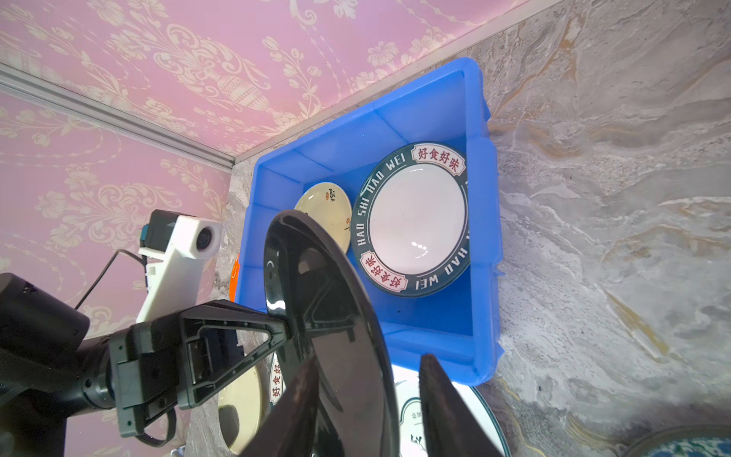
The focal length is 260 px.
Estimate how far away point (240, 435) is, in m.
0.463
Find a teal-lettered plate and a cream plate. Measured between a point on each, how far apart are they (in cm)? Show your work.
Teal-lettered plate: pixel (409, 229), depth ≈ 32.4 cm
Cream plate: pixel (323, 202), depth ≈ 43.5 cm
Gap across the image ≈ 13.4 cm
Depth gap = 43.5 − 32.4 = 11.1 cm
Straight-line distance = √(gap across the image² + depth gap²) = √(13.4² + 11.1²) = 17.4 cm
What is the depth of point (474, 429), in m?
0.062
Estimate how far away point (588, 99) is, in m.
0.242
